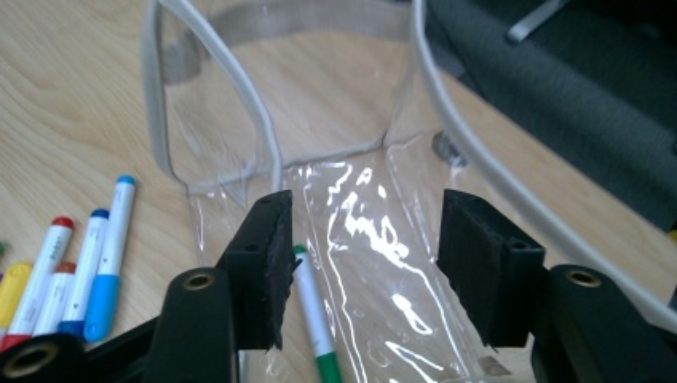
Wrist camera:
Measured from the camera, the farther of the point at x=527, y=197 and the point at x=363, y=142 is the point at x=363, y=142.
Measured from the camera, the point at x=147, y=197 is 12 inches away.
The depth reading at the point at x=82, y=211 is 12 inches.
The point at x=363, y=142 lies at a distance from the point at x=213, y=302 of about 12 inches.
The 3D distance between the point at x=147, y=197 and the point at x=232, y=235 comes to 3 inches.
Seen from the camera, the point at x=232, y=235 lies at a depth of 12 inches.
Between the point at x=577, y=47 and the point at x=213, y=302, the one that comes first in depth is the point at x=213, y=302.
